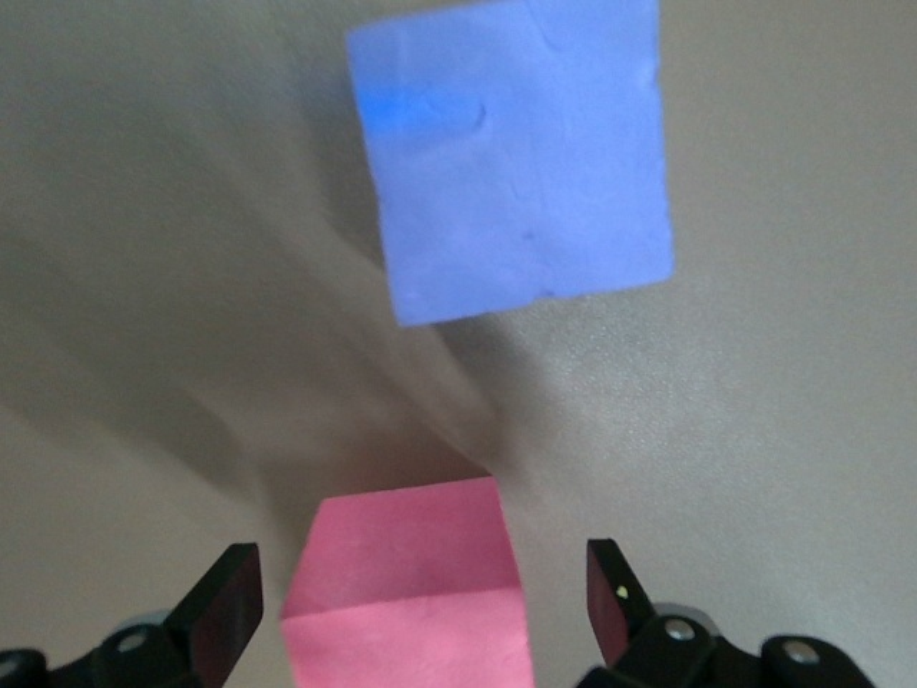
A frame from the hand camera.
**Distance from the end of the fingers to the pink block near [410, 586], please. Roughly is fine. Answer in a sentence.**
That's about 0.03 m.

